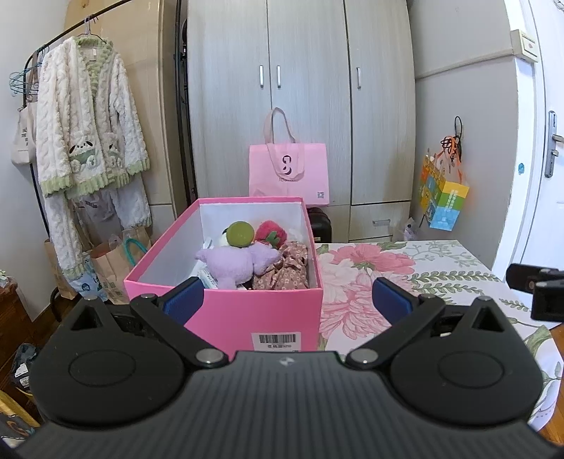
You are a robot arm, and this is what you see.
whats closer to the camera the pink tote bag seen at 289,173 or the floral cloth seen at 287,268
Tell me briefly. Answer: The closer one is the floral cloth.
Estimate how far from the lens the purple plush seen at 232,263 is. Tell me briefly. Answer: About 34.1cm from the camera.
what is distance of the fluffy cardigan seen at 88,130 to the camera
Tell me briefly. Answer: I'd estimate 72.1cm.
Can you tell me which is farther away, the green ball toy seen at 241,233 or the spot at pixel 337,258? Tell me briefly. Answer: The more distant is the spot at pixel 337,258.
Estimate the distance that separates the pink box seen at 225,314 and the grey wardrobe seen at 299,99. Tell me briefly. Answer: approx 98.5cm
Tell me how far into the scene the grey wardrobe seen at 299,99 sits, measured from the camera. Tell me briefly. Answer: I'd estimate 101.5cm.
How far away from the viewer does the red strawberry plush seen at 271,231 sit? Tell me briefly. Answer: Around 41.3cm.
